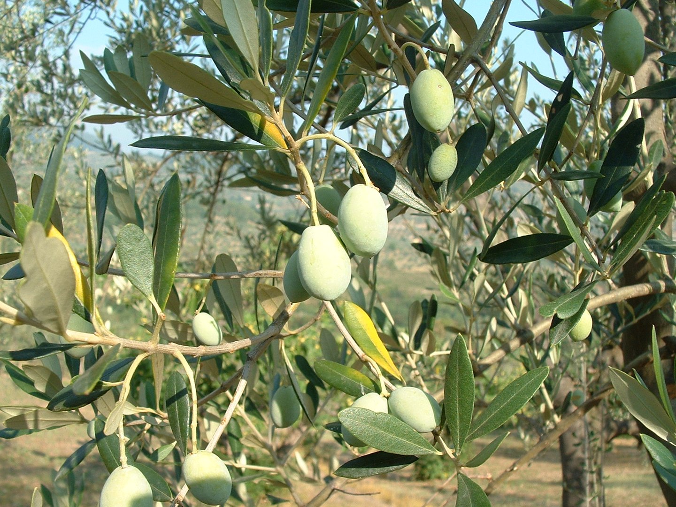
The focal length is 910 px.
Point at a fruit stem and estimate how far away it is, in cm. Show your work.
Pixel: (194, 400)
Edge pixels: (179, 351), (196, 450)
Span in the image = sqrt((196 - 179)^2 + (450 - 351)^2) = 100 px
True span: about 3.6 cm
Distance from the camera = focal length * true span / span in the image = 910 * 3.6 / 100 = 32.8 cm
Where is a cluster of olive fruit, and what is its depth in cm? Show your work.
Pixel: (333, 248)
Edge pixels: (291, 301), (379, 193)
Span in the image = sqrt((379 - 291)^2 + (301 - 193)^2) = 139 px
True span: about 4.8 cm
Distance from the camera = focal length * true span / span in the image = 910 * 4.8 / 139 = 31.4 cm
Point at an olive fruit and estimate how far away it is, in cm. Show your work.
Pixel: (323, 263)
Edge pixels: (315, 225), (330, 299)
Span in the image = sqrt((330 - 315)^2 + (299 - 225)^2) = 76 px
True span: about 2.6 cm
Distance from the camera = focal length * true span / span in the image = 910 * 2.6 / 76 = 31.1 cm
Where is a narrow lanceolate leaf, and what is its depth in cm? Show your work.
Pixel: (195, 144)
Edge pixels: (132, 142), (269, 148)
Span in the image = sqrt((269 - 132)^2 + (148 - 142)^2) = 137 px
True span: about 5.1 cm
Distance from the camera = focal length * true span / span in the image = 910 * 5.1 / 137 = 33.9 cm
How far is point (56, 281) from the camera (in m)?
0.275
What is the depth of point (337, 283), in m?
0.312
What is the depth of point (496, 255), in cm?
40.5
